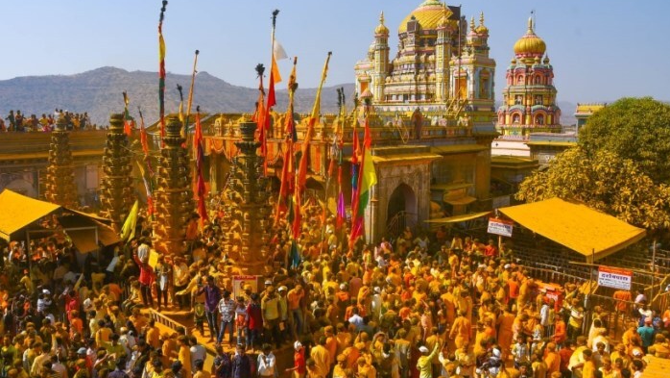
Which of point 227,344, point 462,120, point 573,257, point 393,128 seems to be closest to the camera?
point 227,344

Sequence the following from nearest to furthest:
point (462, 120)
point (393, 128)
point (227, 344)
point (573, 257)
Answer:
point (227, 344) < point (573, 257) < point (393, 128) < point (462, 120)

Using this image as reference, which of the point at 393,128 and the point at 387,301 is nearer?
the point at 387,301

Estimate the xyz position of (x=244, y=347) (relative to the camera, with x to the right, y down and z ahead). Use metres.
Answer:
(-1.56, 2.69, 9.74)

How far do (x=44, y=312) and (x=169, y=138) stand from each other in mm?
5074

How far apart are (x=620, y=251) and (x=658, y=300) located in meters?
5.50

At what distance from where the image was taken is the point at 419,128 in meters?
24.8

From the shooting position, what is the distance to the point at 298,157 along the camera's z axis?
72.0ft

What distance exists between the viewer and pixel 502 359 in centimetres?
1025

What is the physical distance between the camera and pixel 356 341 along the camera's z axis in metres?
9.39

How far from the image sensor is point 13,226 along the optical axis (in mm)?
12206

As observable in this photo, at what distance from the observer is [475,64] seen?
47380 mm

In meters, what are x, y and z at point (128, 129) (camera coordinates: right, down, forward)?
(-7.04, -2.02, 18.74)

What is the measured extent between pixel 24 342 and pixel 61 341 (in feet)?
2.43

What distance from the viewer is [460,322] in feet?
34.6

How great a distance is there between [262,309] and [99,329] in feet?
9.15

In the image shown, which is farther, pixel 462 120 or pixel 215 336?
pixel 462 120

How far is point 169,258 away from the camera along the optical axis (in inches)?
526

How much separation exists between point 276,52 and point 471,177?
16.2 meters

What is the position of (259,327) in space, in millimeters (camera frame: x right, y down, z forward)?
(-1375, 2494, 10356)

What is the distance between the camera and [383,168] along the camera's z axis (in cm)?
2053

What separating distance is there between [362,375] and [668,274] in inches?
408

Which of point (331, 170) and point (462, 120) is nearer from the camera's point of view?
point (331, 170)
